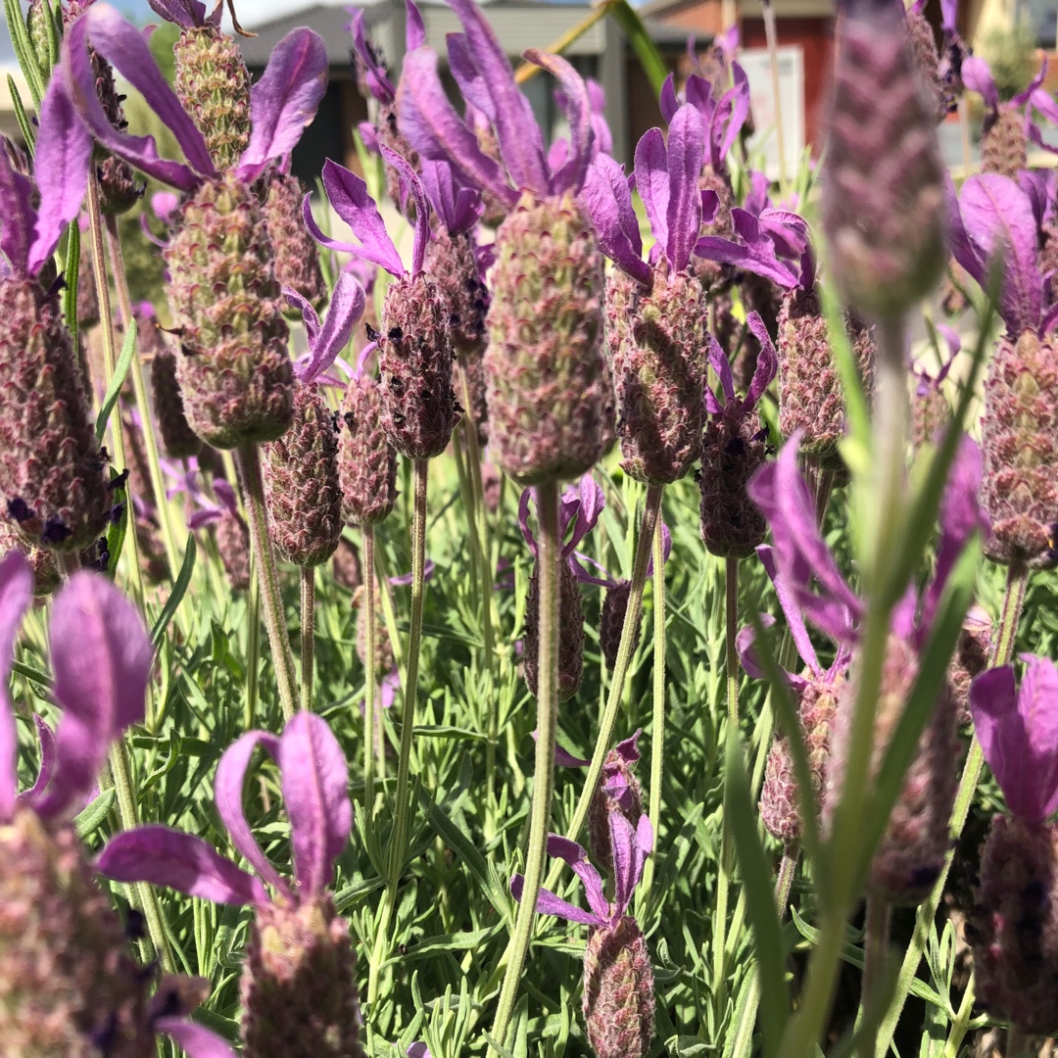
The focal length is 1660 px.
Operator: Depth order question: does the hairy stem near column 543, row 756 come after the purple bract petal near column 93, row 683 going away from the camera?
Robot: Yes
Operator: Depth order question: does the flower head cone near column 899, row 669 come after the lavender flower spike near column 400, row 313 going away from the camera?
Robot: No
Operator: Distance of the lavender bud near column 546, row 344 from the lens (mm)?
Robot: About 180 millimetres.
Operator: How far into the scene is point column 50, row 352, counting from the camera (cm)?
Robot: The depth is 19.5 centimetres.
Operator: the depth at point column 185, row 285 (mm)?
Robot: That's 196 millimetres.
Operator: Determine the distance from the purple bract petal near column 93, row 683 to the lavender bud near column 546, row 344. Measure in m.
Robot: It comes to 0.063 metres.
